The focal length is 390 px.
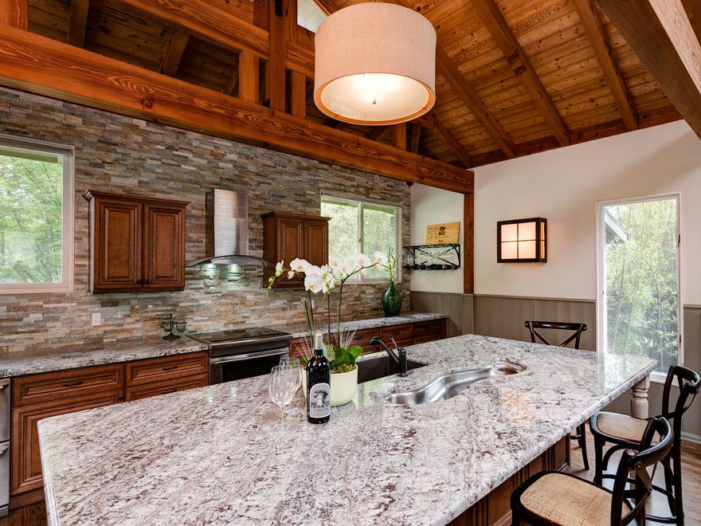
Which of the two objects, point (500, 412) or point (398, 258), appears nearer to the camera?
point (500, 412)

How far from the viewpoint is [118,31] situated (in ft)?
10.9

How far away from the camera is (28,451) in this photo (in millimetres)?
2553

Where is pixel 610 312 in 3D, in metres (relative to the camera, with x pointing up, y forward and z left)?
(-0.50, 3.87, -2.64)

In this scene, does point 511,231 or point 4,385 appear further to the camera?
point 511,231

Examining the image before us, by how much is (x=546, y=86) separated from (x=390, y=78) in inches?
113

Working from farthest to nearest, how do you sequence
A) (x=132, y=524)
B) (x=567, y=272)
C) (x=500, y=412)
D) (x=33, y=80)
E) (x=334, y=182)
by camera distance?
(x=334, y=182), (x=567, y=272), (x=33, y=80), (x=500, y=412), (x=132, y=524)

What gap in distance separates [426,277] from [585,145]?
8.53 ft

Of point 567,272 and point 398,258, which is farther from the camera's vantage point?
point 398,258

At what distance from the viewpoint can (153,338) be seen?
11.8ft

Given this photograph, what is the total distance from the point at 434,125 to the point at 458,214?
124 cm

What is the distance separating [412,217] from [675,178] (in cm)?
320

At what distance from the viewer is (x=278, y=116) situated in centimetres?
306

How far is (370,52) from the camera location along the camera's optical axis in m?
1.47

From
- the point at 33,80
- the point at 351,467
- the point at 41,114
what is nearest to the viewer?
the point at 351,467

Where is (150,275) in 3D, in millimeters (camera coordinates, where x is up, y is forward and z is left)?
(-104, 3361, 1677)

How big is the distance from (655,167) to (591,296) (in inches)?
53.2

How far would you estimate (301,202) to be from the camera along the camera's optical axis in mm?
4700

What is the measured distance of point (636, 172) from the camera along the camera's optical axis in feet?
12.0

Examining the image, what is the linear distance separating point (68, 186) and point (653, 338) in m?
5.36

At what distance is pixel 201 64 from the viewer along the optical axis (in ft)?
12.5

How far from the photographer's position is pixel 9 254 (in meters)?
3.09

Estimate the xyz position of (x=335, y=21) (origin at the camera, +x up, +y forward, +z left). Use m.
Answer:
(0.95, 1.55, 0.06)
